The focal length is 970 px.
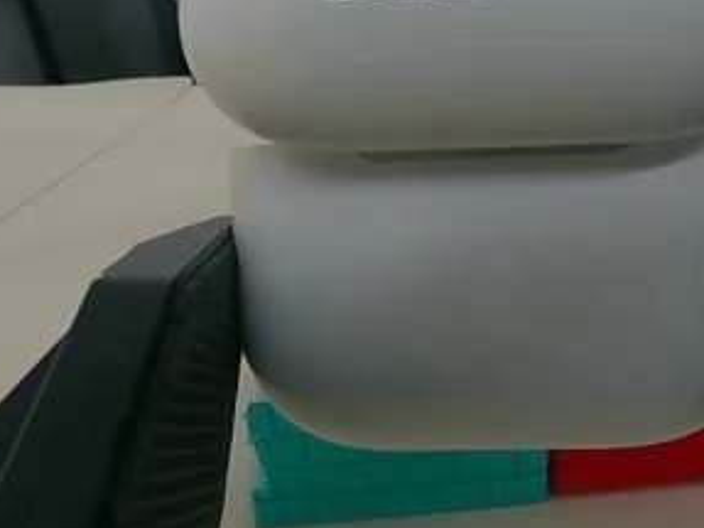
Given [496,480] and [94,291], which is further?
[496,480]

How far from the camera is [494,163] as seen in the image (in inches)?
3.29

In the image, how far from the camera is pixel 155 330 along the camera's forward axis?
2.99 inches

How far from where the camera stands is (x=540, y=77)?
0.08m

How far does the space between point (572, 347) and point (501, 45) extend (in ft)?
0.09

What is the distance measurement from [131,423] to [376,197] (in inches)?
1.17

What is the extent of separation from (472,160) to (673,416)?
29 millimetres

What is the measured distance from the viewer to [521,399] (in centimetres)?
8.6

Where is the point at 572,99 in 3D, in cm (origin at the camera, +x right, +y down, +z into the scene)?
(1.8, -1.3, 7.7)

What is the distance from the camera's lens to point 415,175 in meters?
0.09

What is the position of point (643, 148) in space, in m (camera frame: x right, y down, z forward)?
(0.025, -0.010, 0.081)

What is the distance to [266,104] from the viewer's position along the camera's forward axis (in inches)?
3.26

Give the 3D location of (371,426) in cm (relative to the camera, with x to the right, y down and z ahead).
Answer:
(0.2, 1.5, 9.1)

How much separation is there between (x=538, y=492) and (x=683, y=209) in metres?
0.18

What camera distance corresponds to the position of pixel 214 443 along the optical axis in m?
0.09

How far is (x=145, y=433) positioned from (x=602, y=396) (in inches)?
1.54

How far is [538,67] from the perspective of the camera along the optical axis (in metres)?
0.08

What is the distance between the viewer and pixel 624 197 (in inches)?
3.20

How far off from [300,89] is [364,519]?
189mm

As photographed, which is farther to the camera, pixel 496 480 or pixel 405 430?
pixel 496 480
